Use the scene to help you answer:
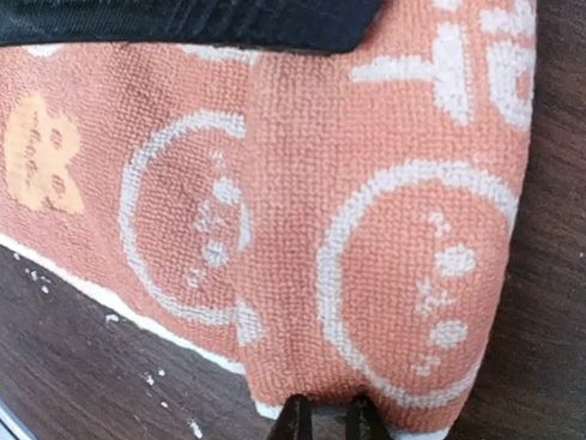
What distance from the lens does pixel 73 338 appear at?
140mm

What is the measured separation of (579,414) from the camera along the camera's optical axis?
0.08m

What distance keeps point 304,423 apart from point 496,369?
0.161ft

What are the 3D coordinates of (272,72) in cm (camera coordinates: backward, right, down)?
(-7.6, -0.4, -2.9)

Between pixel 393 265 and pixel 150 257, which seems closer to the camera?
pixel 393 265

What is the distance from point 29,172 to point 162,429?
0.329ft

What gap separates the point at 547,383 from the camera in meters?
0.08

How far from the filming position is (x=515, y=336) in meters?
0.09

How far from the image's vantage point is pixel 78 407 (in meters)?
0.15

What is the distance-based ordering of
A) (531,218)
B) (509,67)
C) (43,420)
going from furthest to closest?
(43,420) → (531,218) → (509,67)

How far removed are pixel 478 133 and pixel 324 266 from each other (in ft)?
0.12

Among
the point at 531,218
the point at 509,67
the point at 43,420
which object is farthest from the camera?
the point at 43,420

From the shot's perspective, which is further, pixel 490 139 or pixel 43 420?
pixel 43 420

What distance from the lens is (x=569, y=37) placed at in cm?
7.2

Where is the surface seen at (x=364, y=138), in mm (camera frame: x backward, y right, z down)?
(-71, 13, -15)

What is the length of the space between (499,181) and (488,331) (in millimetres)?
31

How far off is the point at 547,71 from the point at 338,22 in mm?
52

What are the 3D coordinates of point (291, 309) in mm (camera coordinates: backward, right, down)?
(-81, 0, 18)

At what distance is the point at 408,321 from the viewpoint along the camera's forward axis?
2.85 inches

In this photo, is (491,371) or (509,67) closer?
(509,67)

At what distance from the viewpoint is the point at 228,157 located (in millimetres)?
89

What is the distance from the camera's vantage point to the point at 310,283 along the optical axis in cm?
8.0

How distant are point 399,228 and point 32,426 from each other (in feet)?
0.71
